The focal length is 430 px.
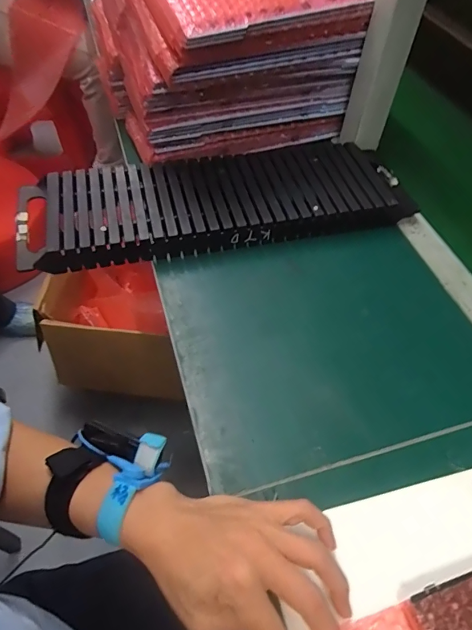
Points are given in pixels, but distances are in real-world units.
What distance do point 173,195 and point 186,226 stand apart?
0.054 meters

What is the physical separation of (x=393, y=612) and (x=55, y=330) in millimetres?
793

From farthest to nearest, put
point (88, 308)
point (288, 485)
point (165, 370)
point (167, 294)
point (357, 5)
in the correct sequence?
point (88, 308) → point (165, 370) → point (357, 5) → point (167, 294) → point (288, 485)

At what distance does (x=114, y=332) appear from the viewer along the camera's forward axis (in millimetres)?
900

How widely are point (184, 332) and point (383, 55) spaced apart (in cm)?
40.0

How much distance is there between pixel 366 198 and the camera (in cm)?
51.6

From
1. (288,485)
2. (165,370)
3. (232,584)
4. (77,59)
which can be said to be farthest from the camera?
(77,59)

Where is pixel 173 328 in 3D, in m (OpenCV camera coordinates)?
(-0.061, 0.013, 0.427)

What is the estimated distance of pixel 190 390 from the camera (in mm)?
388

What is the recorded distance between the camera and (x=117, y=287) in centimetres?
106.5

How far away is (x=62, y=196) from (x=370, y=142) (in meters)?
0.415

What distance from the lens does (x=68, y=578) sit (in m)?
0.490

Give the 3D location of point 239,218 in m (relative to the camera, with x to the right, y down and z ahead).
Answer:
(0.003, -0.108, 0.484)

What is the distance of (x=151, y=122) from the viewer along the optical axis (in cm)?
54.3

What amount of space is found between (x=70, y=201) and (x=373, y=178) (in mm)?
367

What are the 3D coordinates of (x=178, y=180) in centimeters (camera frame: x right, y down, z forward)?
(-7.1, -16.6, 53.7)

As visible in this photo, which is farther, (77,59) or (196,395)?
(77,59)

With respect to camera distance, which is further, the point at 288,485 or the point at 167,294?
the point at 167,294

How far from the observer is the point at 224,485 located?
0.339m

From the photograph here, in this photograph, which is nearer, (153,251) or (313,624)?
(313,624)

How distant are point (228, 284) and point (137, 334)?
48.7 cm

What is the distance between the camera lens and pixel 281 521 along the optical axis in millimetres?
297

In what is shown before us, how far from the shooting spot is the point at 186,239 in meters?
0.474
